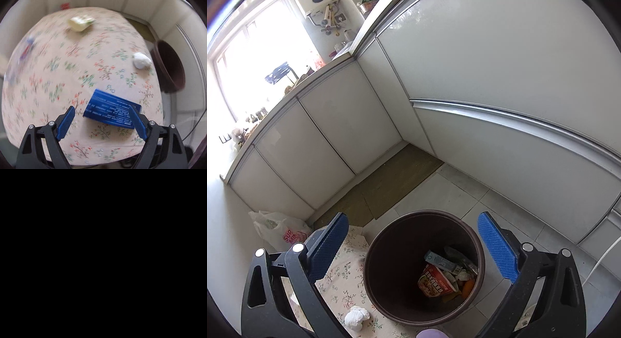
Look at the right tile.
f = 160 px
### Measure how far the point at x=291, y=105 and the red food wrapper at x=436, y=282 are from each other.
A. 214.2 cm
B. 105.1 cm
B.

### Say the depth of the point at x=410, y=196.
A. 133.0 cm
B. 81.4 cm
B.

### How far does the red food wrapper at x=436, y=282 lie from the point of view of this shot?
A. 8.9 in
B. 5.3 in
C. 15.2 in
C.

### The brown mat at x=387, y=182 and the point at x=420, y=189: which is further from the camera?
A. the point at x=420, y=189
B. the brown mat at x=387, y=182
B.

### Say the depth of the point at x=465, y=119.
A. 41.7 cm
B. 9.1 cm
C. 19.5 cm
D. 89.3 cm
A.

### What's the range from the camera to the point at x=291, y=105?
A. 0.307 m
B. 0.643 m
B.

